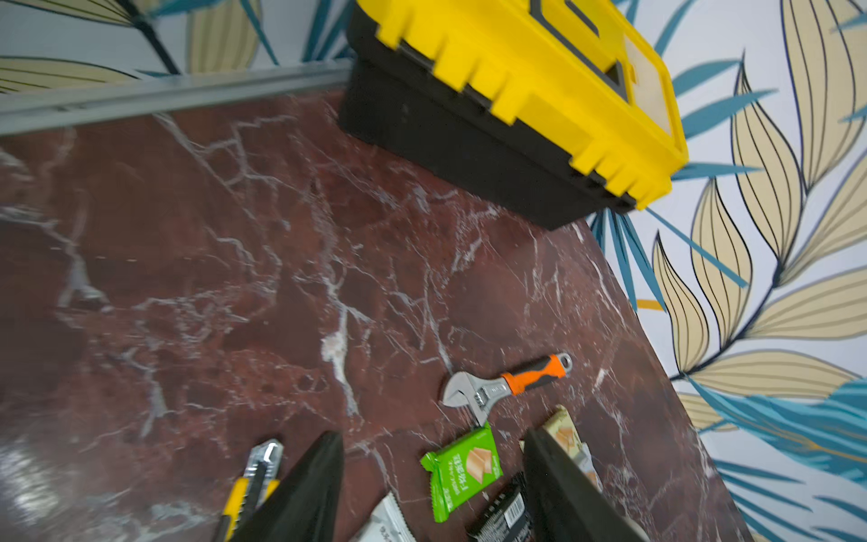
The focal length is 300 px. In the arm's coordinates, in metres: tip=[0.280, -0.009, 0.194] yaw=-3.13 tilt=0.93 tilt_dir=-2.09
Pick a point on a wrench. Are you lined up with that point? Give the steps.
Wrench: pixel (506, 381)
Spot straight below the gripper: (304, 397)
Offset right in the image ≈ 0.206 m
Offset up in the image ≈ 0.007 m
Image right, in the arm's axes = (cos(yaw), sin(yaw)) = (cos(-3.13), sin(-3.13)) = (-1.000, -0.012)
Image up, in the arm's axes = (-sin(yaw), cos(yaw)) = (0.012, -1.000)
Move = offset right · image right + offset up · image up = 0.206 · (-1.000, -0.012) + 0.007 · (0.012, -1.000) = (-0.206, -0.009) m
New position = tip + move = (0.280, -0.009) + (-0.206, -0.009) = (0.074, -0.018) m
Distance to move = √((-0.206)² + (-0.009)²) = 0.206 m
Lined up (within 0.02 m)? 0.206 ≥ 0.02, so no
